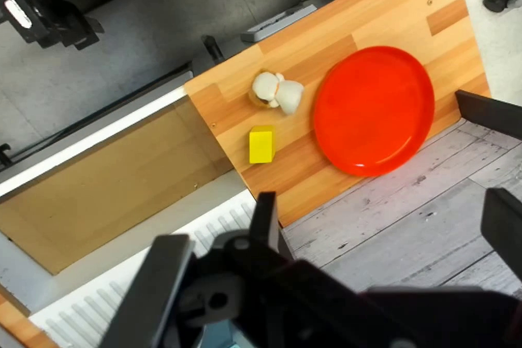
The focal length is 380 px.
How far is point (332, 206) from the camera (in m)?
0.54
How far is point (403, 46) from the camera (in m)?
0.51
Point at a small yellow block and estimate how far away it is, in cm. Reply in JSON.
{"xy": [261, 136], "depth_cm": 45.8}
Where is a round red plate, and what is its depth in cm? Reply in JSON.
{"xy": [376, 96], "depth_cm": 52.2}
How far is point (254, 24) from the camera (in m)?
0.98
